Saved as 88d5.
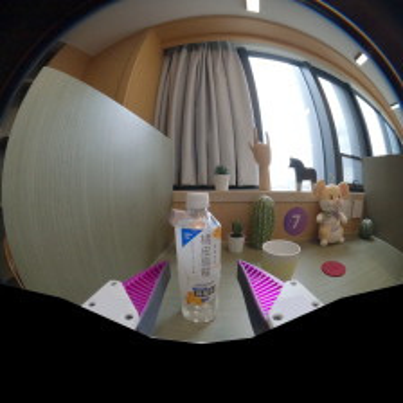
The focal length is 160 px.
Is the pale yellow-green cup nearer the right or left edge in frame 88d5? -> Right.
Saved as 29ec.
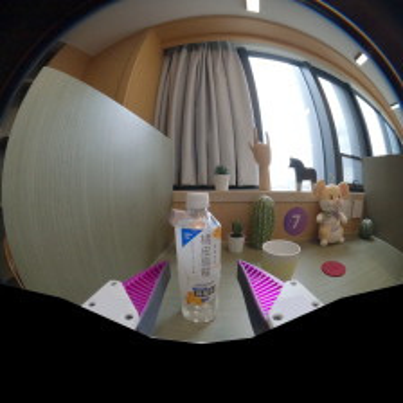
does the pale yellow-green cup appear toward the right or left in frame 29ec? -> Right.
